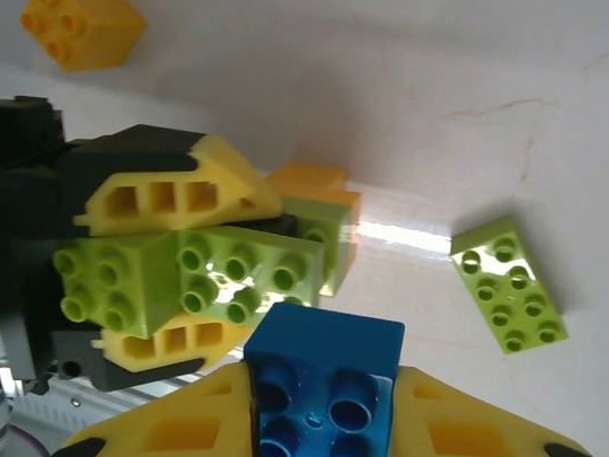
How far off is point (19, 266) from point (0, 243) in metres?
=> 0.009 m.
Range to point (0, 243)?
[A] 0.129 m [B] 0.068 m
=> [A] 0.129 m
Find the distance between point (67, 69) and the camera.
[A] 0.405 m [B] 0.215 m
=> [B] 0.215 m
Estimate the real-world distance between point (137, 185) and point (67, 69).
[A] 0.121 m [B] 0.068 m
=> [A] 0.121 m
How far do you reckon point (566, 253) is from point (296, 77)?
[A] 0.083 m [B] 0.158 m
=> [B] 0.158 m
